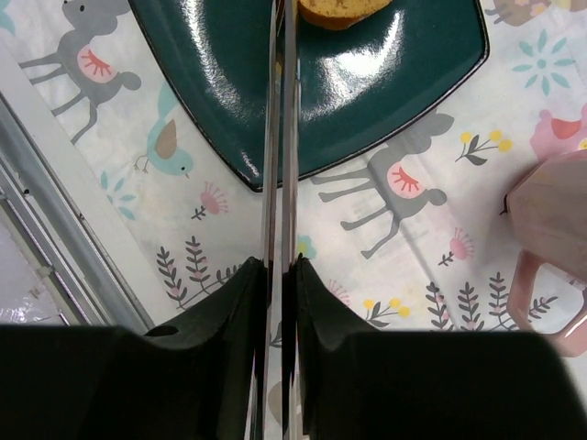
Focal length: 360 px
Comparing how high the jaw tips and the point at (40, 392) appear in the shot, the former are higher.
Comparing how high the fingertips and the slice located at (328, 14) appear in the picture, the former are lower.
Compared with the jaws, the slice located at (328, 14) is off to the right.
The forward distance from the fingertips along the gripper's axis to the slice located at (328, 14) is 12.8cm.
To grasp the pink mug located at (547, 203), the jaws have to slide right.
